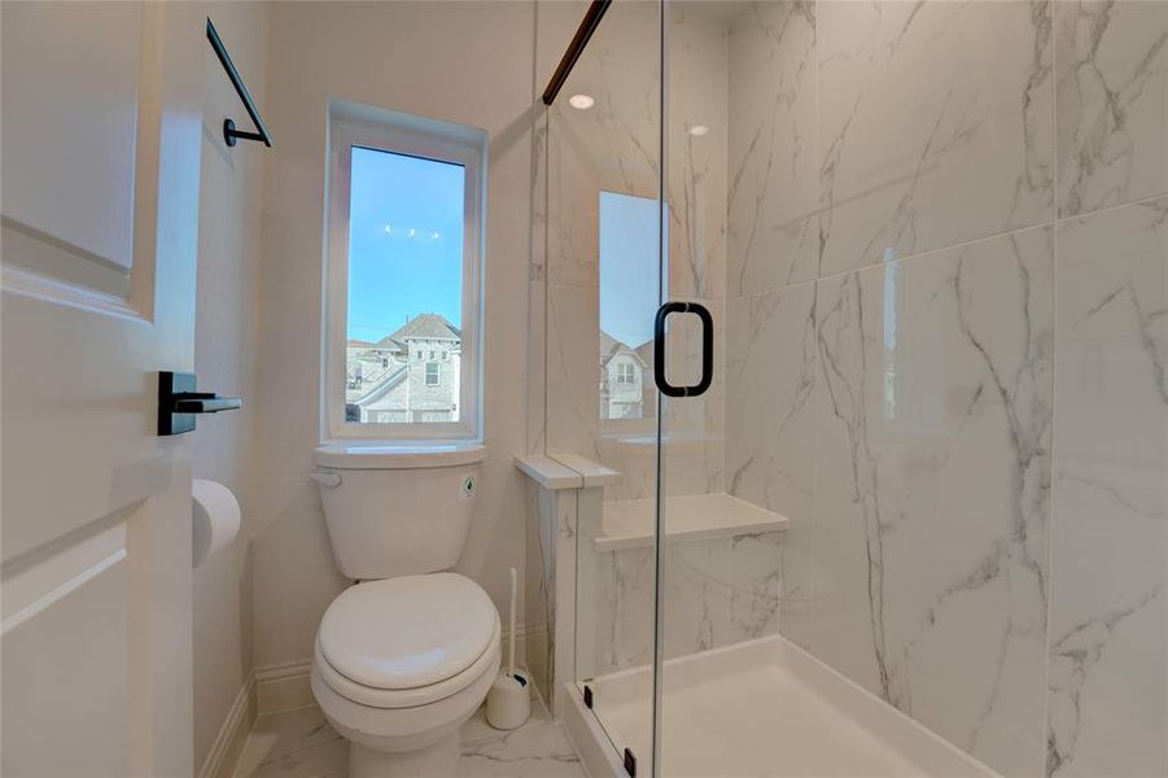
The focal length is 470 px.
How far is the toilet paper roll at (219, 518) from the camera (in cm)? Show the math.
Edge pixels: (196, 478), (198, 567)
Real size: about 13.1 cm
Size in pixels = sqrt((198 - 196)^2 + (567 - 478)^2) = 89 px
Depth = focal length * real size / size in pixels = 470 * 13.1 / 89 = 69.2 cm
